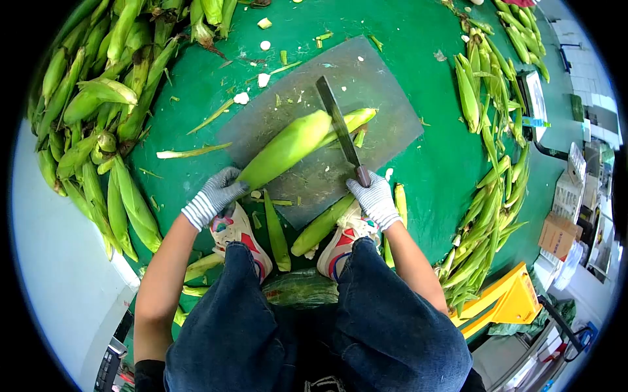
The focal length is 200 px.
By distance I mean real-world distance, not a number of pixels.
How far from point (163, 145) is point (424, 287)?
25.20 inches

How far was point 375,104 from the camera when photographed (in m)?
0.432

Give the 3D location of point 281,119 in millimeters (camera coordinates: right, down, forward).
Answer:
(-84, -165, 408)

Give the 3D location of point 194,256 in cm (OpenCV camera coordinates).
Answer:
(-36.3, 17.4, 47.7)

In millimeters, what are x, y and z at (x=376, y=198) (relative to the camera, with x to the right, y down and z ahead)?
(107, 4, 376)

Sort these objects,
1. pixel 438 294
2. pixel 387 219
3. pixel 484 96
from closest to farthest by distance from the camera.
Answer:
pixel 438 294 → pixel 387 219 → pixel 484 96

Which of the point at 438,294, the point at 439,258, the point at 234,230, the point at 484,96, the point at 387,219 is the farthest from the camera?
the point at 439,258

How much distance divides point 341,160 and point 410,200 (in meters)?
0.262

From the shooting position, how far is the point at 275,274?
1.791ft

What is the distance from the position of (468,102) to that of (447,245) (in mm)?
533

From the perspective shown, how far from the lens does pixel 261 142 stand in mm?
417

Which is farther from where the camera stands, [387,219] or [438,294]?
[387,219]

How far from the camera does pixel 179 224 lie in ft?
0.875

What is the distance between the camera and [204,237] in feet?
1.540

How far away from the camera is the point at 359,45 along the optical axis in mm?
387

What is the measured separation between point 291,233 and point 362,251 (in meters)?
0.233

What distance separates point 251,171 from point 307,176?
0.145 meters

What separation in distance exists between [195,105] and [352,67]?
37.8 cm

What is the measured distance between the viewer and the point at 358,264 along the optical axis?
33.1 centimetres

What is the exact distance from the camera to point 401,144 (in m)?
0.490

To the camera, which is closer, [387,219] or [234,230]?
[387,219]

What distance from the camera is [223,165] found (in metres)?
0.423

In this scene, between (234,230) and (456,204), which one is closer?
(234,230)
